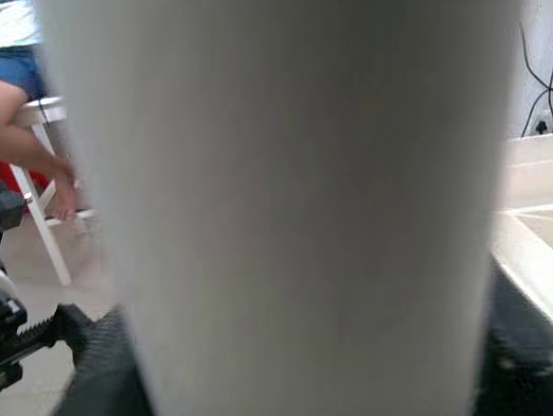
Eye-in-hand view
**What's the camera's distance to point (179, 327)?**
0.066 m

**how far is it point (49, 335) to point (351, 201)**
0.259 m

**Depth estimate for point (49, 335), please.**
0.255 m

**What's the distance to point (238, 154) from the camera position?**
0.053 m

